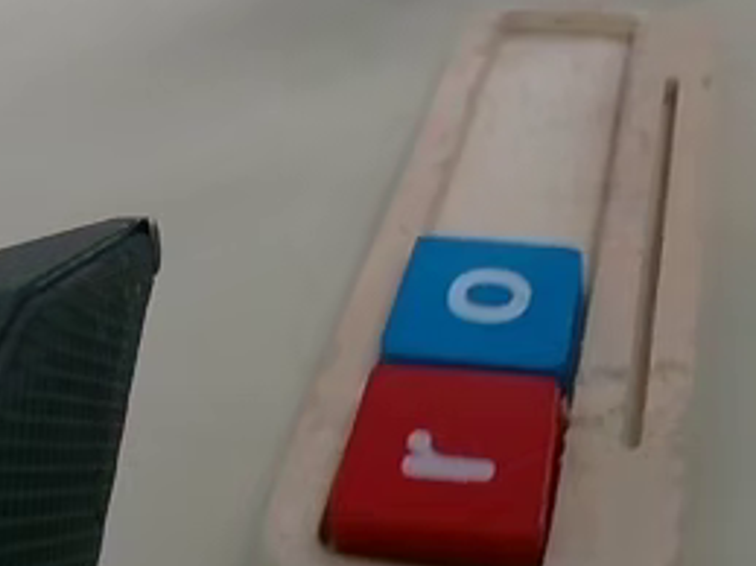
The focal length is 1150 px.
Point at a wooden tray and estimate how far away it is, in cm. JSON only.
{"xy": [567, 132], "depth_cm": 23.5}
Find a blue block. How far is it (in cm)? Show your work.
Position in the image: (483, 304)
Edge pixels: (397, 289), (581, 322)
Span in the image = sqrt((581 - 397)**2 + (322 - 289)**2) = 187 px
Real span ~ 3.0 cm
Distance from the camera = focal length * real span / span in the image = 1150 * 3.0 / 187 = 18.4 cm
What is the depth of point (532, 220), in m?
0.212
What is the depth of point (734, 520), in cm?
16.2
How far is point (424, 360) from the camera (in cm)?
17.6
